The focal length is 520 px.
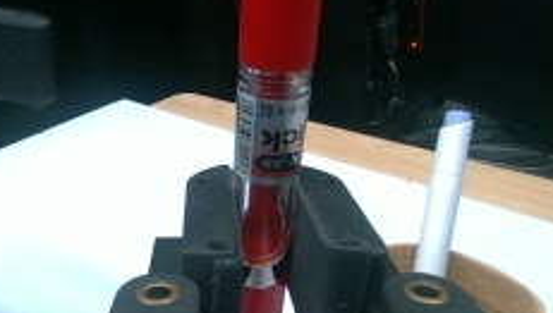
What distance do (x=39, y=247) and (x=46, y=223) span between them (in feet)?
0.114

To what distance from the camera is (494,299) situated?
0.227 meters

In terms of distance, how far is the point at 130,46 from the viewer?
140.3 centimetres

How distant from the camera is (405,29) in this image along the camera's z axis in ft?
7.068

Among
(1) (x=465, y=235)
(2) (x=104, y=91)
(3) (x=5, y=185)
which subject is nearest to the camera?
(1) (x=465, y=235)

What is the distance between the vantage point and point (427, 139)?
205.4 centimetres

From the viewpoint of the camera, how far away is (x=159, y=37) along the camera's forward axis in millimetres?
1470

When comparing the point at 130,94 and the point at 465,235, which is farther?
the point at 130,94

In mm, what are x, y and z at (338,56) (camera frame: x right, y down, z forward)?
(183, -307, 1650)

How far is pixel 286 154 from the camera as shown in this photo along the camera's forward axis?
78 mm

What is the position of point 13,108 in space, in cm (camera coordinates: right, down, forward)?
(-62.4, -11.5, 116.5)

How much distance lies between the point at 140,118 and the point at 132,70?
33.94 inches

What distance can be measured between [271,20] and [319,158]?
1.426 ft

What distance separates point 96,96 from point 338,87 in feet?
2.476

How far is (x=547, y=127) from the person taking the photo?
5.875 feet

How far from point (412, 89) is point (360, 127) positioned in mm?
566

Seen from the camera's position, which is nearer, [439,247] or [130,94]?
[439,247]

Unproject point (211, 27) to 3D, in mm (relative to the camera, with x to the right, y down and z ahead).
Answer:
(-192, -376, 1520)

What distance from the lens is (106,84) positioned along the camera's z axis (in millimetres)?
1368

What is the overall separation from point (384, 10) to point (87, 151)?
1709 millimetres

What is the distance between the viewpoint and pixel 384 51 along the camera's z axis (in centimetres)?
198.1

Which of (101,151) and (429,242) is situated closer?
(429,242)

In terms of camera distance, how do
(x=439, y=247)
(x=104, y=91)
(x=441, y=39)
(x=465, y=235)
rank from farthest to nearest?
(x=441, y=39)
(x=104, y=91)
(x=465, y=235)
(x=439, y=247)
